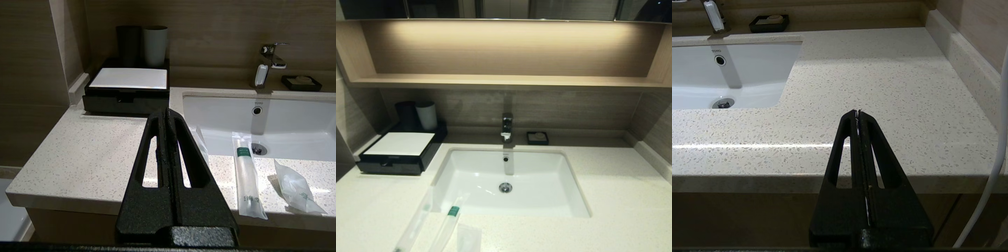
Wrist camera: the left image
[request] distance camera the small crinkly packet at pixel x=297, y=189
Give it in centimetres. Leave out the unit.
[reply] 35.1
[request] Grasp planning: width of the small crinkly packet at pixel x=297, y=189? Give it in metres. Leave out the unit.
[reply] 0.044
